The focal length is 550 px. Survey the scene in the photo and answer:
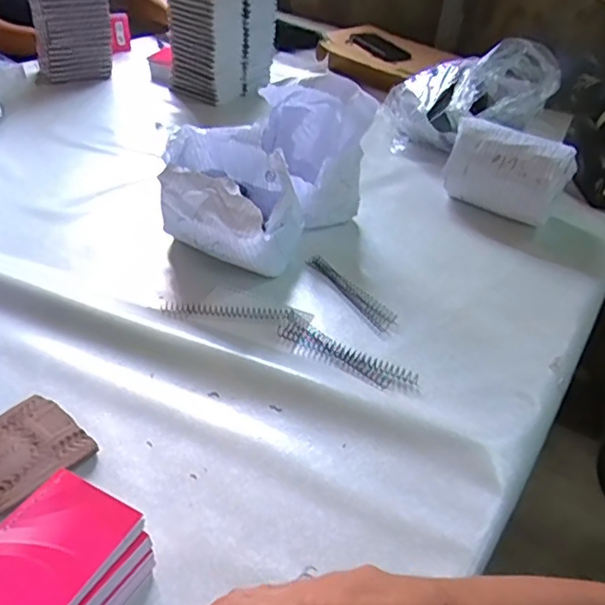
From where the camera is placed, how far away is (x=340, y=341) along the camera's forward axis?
0.623 m

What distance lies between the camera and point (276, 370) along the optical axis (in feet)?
1.893

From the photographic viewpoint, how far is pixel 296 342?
2.040 feet

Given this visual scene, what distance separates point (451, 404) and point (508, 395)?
6.7 centimetres

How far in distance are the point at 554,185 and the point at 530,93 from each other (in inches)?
13.14

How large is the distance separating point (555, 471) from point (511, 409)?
113.3 cm

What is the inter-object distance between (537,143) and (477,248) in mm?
197

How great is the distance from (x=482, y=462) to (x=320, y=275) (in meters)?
0.316

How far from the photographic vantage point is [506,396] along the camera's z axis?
579 millimetres

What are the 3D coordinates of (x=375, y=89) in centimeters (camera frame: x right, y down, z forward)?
(18.2, -53.1, 137.8)

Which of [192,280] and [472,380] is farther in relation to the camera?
[192,280]

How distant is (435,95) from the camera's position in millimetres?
1027

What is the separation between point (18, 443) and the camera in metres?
0.463

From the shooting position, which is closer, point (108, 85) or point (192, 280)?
point (192, 280)

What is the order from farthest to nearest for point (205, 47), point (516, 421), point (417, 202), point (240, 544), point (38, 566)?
1. point (205, 47)
2. point (417, 202)
3. point (516, 421)
4. point (240, 544)
5. point (38, 566)

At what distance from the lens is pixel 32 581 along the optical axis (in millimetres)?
356

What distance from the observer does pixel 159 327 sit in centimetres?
60.5

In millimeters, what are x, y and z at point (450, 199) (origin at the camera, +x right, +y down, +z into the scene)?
(249, -173, 930)

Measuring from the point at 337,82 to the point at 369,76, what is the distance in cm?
68.3

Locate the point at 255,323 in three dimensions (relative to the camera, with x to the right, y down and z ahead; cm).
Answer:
(-5.3, 2.4, 63.1)

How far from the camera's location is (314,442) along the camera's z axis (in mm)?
516

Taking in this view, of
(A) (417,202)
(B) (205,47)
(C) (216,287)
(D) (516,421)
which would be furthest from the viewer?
(B) (205,47)

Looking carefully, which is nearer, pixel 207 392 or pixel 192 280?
pixel 207 392
